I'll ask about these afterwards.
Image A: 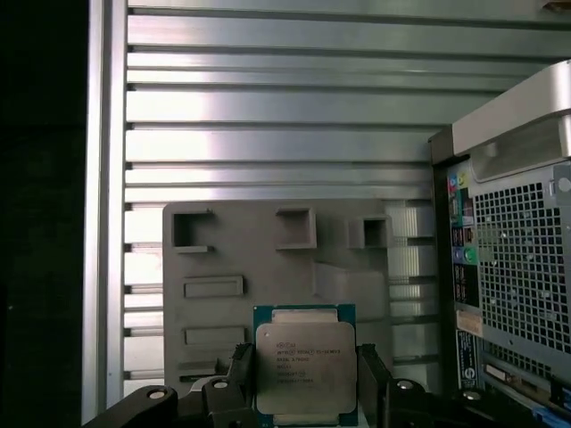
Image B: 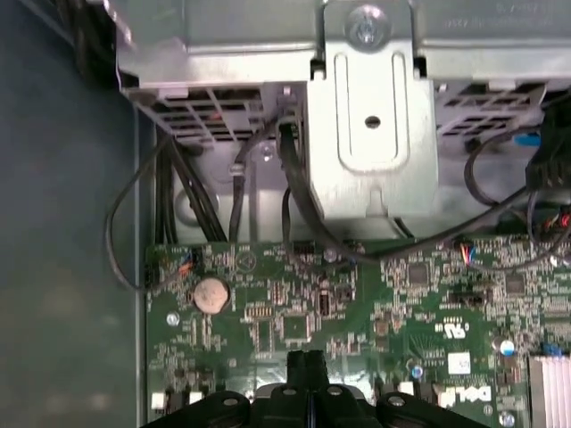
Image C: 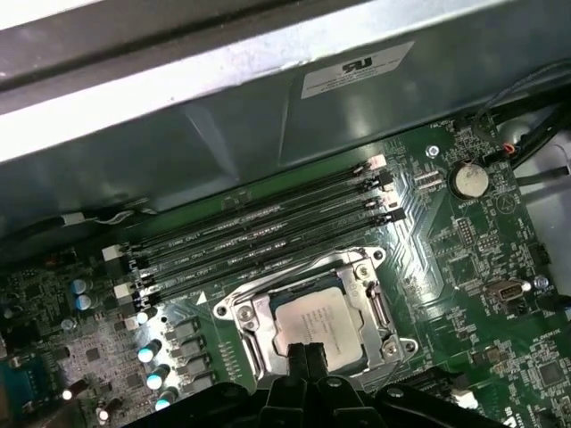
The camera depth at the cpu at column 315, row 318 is 195 millimetres.
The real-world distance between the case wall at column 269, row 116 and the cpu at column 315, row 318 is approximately 122 millimetres.
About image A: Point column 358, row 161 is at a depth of 362 millimetres.
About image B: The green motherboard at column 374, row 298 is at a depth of 212 millimetres.
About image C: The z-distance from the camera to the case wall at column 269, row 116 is 113 millimetres.
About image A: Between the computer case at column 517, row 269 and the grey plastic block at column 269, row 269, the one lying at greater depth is the grey plastic block.
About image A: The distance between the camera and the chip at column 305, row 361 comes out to 147 millimetres.
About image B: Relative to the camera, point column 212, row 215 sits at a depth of 225 millimetres.
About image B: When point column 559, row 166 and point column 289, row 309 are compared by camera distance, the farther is point column 289, row 309.
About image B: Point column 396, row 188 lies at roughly 133 millimetres from the camera.
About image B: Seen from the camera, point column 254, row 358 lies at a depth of 210 millimetres.
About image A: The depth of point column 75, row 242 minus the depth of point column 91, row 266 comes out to 779 millimetres.
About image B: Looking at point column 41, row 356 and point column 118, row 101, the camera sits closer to point column 41, row 356.
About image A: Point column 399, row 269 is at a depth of 358 millimetres.
